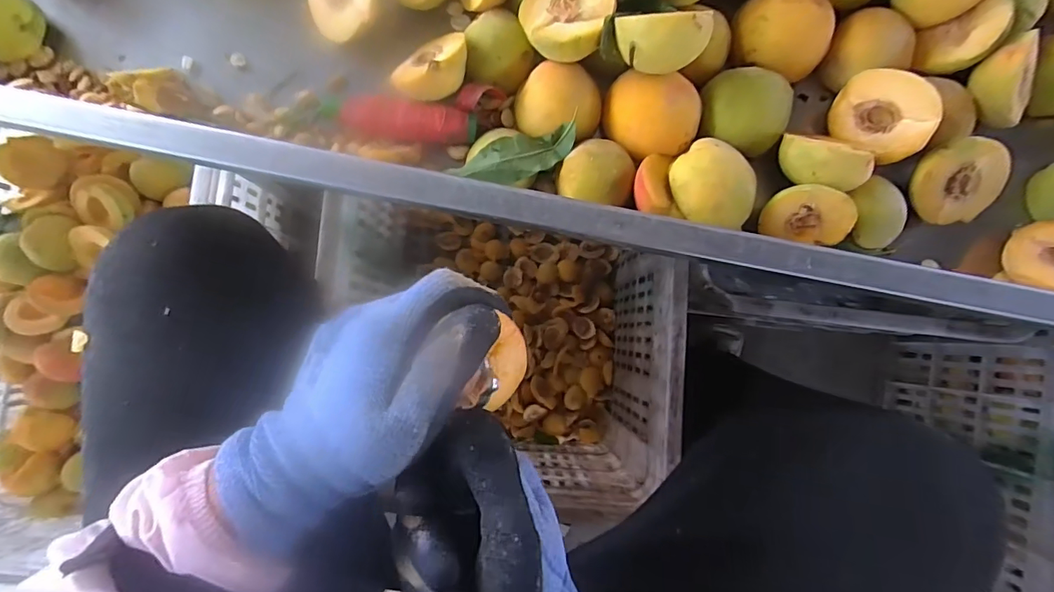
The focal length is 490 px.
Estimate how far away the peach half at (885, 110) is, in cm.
34.3
